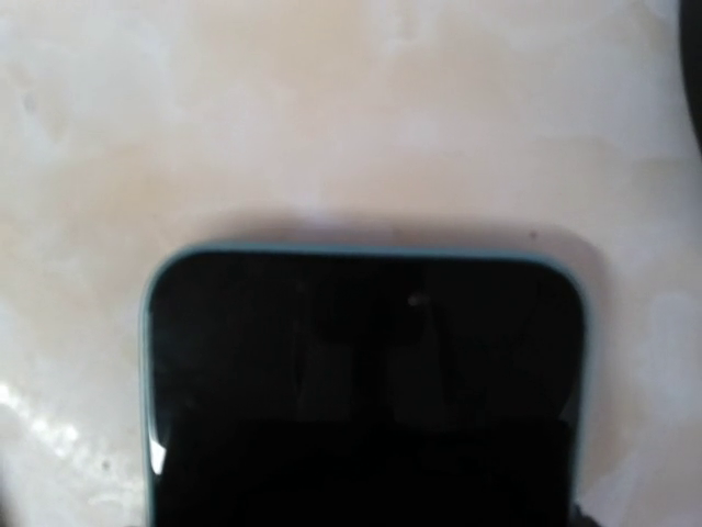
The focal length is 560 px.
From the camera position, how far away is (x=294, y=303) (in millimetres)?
85

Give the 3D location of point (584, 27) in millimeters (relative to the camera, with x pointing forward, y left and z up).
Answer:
(91, -43, 42)

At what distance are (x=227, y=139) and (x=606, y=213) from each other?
0.217 feet

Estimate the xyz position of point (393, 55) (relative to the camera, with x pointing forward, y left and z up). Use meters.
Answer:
(0.091, -0.008, 0.035)

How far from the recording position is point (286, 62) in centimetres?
9.2

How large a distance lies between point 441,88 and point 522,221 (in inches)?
1.03

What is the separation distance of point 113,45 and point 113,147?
1.9 cm

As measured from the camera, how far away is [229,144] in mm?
92

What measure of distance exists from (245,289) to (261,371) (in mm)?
13

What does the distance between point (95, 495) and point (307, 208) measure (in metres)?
0.066

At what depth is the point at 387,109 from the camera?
92mm

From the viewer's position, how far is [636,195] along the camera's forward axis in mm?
92

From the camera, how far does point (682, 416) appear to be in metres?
0.093

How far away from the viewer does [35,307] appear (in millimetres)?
93

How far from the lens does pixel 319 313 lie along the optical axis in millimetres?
85

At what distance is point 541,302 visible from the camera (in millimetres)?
85

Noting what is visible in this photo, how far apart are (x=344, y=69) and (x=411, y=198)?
25 mm

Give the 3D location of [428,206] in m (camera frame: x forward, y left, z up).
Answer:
(0.092, -0.014, 0.009)
